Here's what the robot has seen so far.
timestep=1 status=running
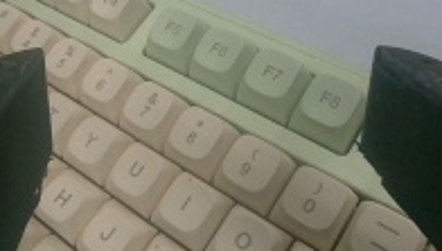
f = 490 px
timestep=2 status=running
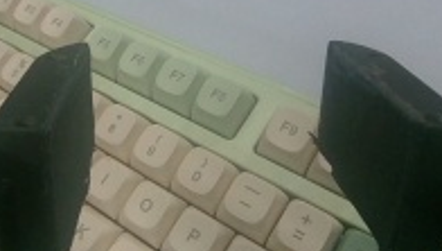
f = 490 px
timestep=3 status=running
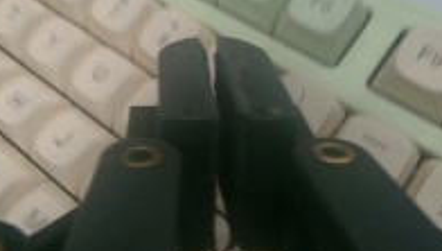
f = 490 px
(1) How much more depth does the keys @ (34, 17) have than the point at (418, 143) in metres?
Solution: 0.022 meters
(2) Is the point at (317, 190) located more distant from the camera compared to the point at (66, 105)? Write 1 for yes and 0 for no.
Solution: 0
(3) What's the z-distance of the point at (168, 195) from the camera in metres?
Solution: 0.065 meters
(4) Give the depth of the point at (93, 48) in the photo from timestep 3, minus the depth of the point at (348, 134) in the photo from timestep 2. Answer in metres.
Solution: 0.033 meters
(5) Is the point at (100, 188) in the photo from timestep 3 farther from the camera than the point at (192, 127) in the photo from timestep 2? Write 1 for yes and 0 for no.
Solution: 0
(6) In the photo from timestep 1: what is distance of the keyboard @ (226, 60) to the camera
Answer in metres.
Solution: 0.153 meters
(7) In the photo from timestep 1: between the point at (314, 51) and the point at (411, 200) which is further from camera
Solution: the point at (314, 51)
